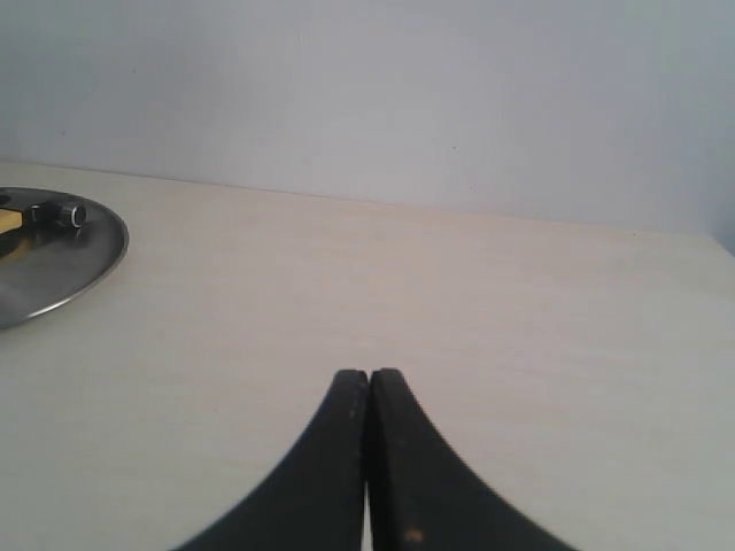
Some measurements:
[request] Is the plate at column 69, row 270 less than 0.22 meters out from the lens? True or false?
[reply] false
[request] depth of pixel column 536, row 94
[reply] 0.613 meters
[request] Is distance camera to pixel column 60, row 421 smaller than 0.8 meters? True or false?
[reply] true
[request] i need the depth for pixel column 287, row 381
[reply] 0.401 meters
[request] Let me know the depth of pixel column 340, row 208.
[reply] 0.671 meters
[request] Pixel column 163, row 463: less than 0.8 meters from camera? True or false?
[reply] true
